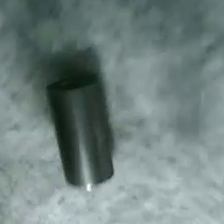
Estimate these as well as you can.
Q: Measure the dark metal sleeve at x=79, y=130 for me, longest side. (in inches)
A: approx. 1.5 inches
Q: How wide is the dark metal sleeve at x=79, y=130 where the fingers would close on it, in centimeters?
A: approx. 1.9 centimeters
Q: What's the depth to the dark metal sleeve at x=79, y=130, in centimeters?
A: approx. 13.4 centimeters
